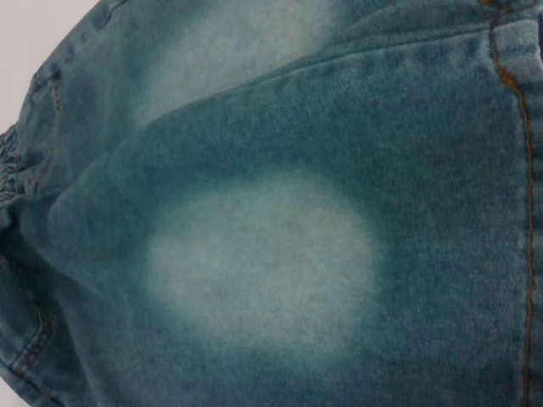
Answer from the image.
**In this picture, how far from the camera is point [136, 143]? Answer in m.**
0.310 m

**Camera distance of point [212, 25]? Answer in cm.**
31.5 cm

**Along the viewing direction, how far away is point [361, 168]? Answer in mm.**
224 mm

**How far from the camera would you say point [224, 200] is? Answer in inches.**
11.2 in

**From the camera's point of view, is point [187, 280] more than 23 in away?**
no

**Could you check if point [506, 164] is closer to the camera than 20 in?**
yes

